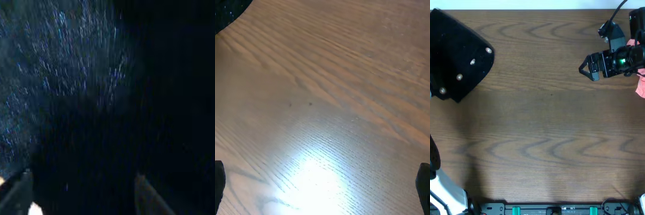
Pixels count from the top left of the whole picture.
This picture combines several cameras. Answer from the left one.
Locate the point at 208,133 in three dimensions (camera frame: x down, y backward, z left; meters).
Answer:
(0.017, -0.140, -0.066)

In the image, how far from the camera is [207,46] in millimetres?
147

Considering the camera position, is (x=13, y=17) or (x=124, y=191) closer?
(x=124, y=191)

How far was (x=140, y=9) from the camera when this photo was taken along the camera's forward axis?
15.4cm

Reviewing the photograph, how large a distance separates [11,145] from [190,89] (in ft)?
0.467

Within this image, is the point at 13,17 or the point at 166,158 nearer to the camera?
the point at 166,158

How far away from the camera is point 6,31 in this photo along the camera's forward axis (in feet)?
0.533

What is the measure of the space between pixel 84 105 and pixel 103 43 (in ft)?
0.167

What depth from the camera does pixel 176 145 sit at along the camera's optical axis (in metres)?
0.141

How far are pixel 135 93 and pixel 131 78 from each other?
12 mm

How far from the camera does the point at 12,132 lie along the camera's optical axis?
150 mm

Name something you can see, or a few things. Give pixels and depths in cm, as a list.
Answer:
- black fabric (83,89): 15.0 cm

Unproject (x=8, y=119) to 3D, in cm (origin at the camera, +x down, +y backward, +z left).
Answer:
(1.0, -15.2, 8.3)

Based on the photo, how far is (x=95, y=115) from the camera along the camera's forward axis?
14.7cm

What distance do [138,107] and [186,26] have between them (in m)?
0.069

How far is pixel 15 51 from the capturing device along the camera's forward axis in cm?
15.9

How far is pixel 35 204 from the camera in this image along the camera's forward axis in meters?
0.141

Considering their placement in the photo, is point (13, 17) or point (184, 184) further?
point (13, 17)
